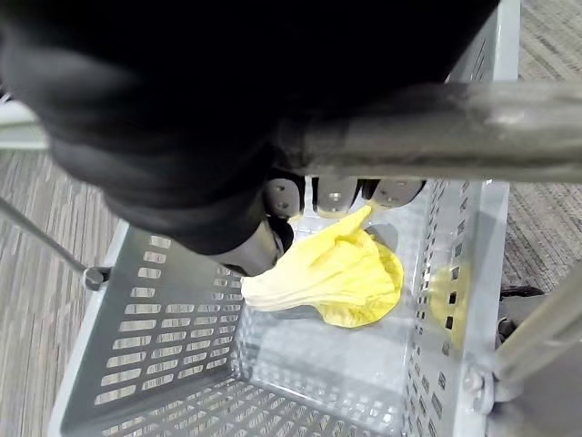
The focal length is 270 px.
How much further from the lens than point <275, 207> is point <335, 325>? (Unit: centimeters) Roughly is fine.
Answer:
Looks like 23 centimeters.
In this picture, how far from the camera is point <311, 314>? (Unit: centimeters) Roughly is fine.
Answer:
36 centimeters, roughly.
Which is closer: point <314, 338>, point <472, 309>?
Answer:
Point <472, 309> is closest.
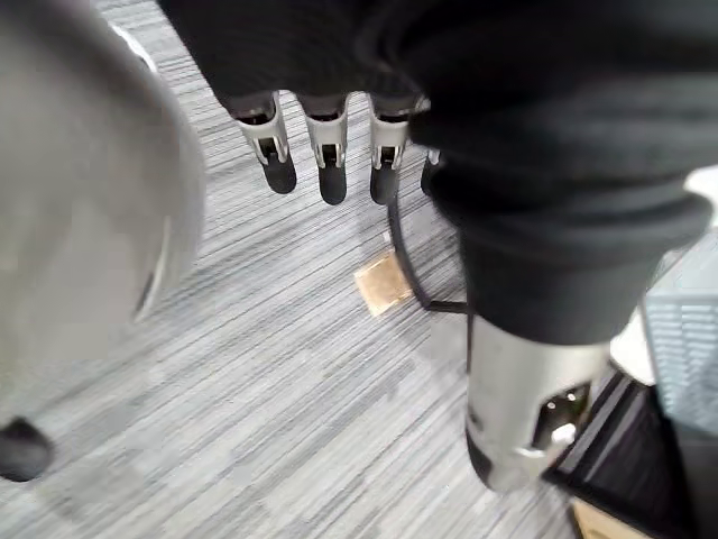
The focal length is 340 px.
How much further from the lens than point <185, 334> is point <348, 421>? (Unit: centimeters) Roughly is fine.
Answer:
Looks like 11 centimeters.
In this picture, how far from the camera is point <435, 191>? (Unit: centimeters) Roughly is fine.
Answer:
7 centimeters, roughly.
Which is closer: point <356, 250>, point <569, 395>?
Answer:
Point <569, 395> is closest.
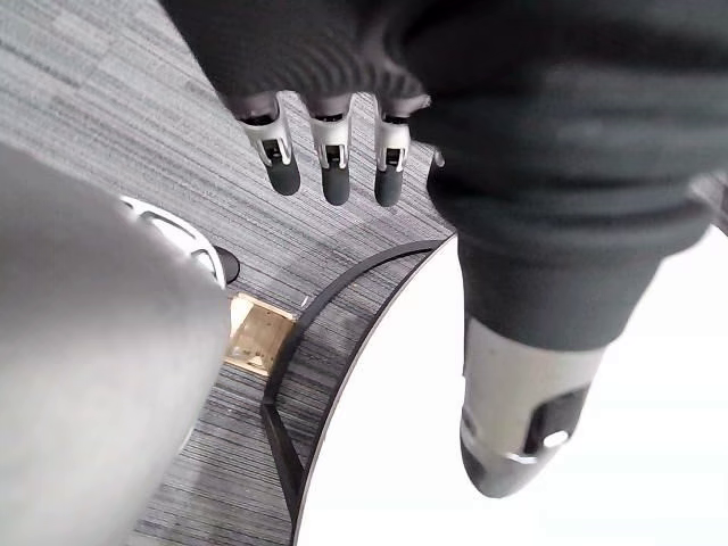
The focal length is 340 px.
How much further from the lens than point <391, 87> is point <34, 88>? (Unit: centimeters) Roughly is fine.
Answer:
Looks like 41 centimeters.
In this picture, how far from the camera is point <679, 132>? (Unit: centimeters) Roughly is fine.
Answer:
4 centimeters, roughly.
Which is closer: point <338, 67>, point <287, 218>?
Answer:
Point <338, 67> is closest.
